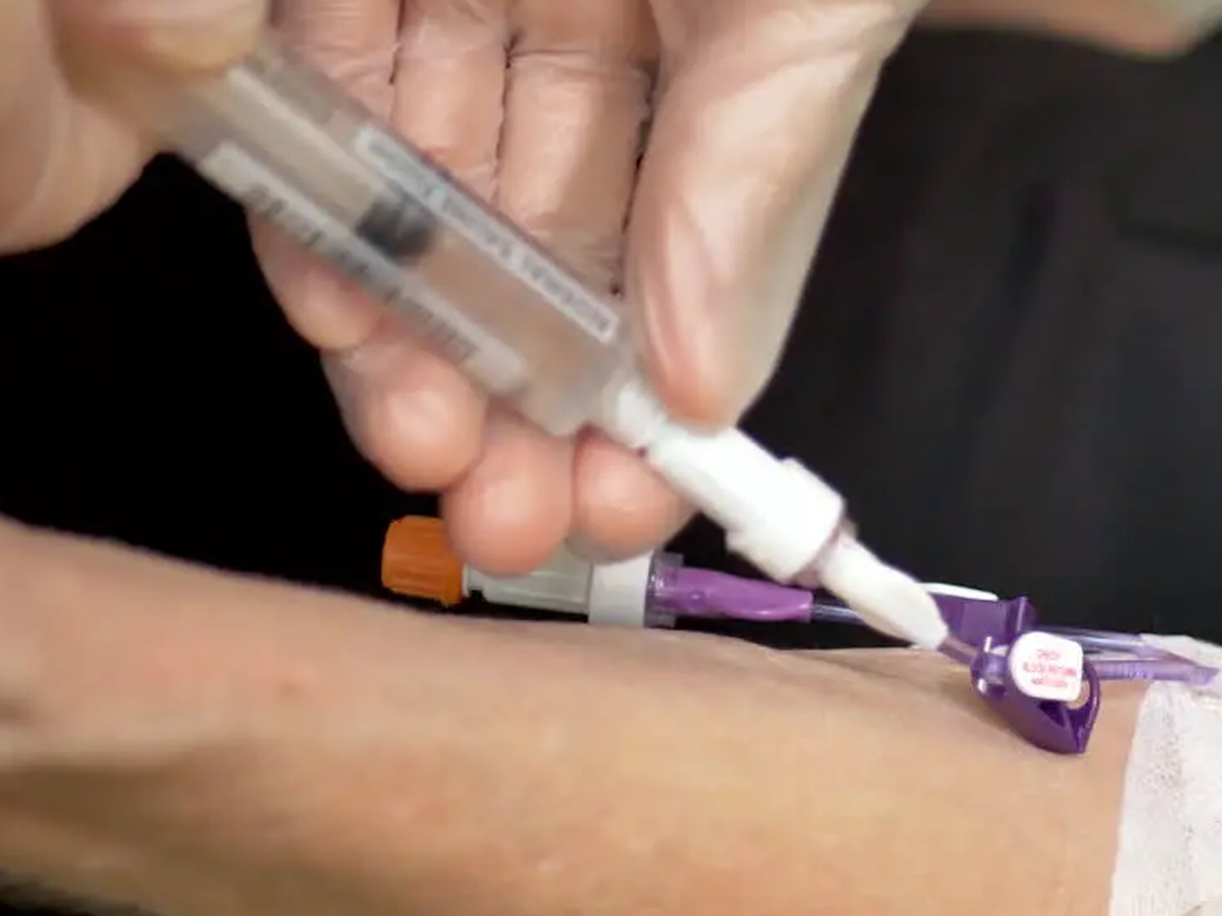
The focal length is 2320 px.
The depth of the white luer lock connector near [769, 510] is 29.5 centimetres.
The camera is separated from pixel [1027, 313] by 34.3 centimetres.
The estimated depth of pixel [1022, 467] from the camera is 34.0 centimetres.
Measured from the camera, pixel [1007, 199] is 35.2 centimetres away.
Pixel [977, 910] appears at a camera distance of 28.1 centimetres.
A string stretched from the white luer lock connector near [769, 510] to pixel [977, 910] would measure 5.7 centimetres.
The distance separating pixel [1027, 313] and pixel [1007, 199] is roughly 2.1 centimetres.
